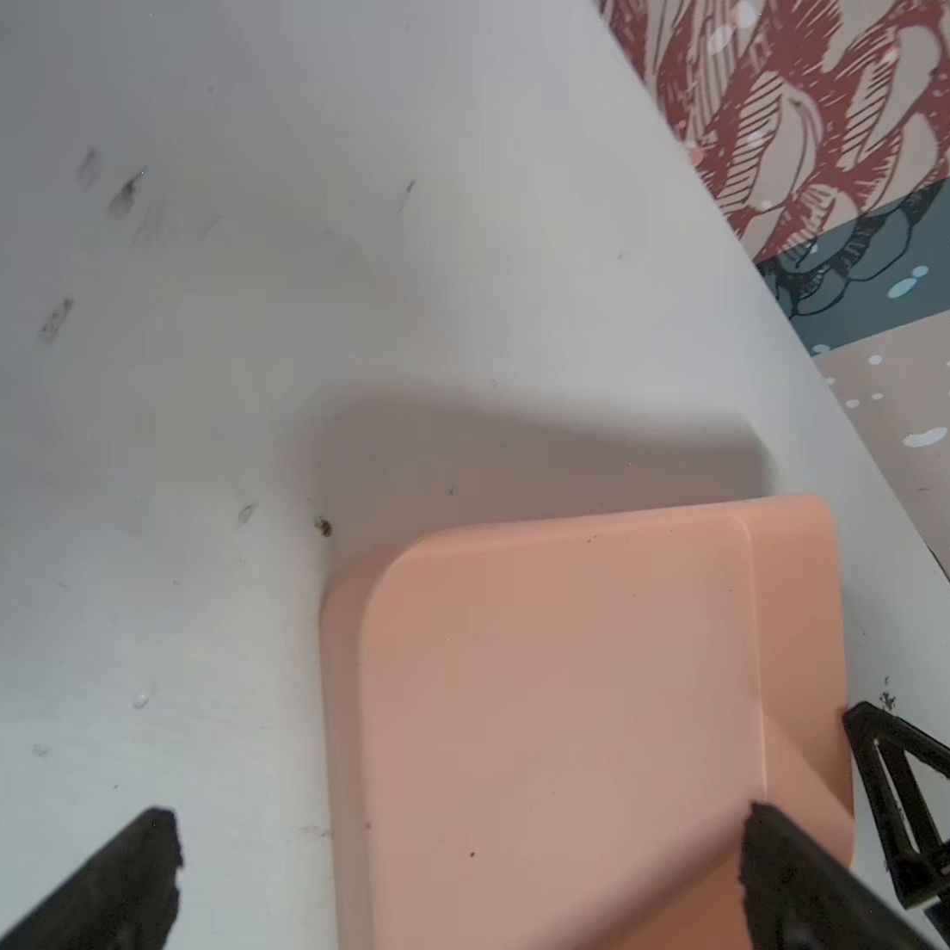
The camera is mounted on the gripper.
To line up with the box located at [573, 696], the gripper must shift right.
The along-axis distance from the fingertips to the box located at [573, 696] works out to 0.12 m.
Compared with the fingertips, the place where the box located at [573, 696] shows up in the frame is higher.
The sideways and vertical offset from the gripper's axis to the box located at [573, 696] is 0.05 m to the right and 0.09 m down.
